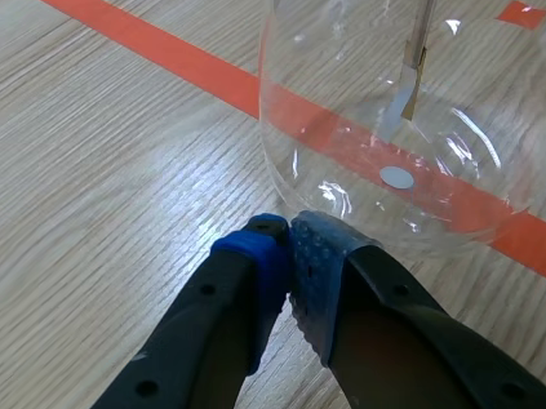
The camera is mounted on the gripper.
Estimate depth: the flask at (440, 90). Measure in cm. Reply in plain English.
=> The distance from the camera to the flask at (440, 90) is 21.4 cm.
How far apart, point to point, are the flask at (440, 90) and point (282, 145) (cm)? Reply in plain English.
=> The estimated distance from point (282, 145) to the flask at (440, 90) is 7.1 cm.
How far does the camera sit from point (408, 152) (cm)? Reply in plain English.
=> Along the camera's viewing axis, point (408, 152) is 19.4 cm out.
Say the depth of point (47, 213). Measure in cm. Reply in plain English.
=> The camera sees point (47, 213) at a depth of 19.0 cm.
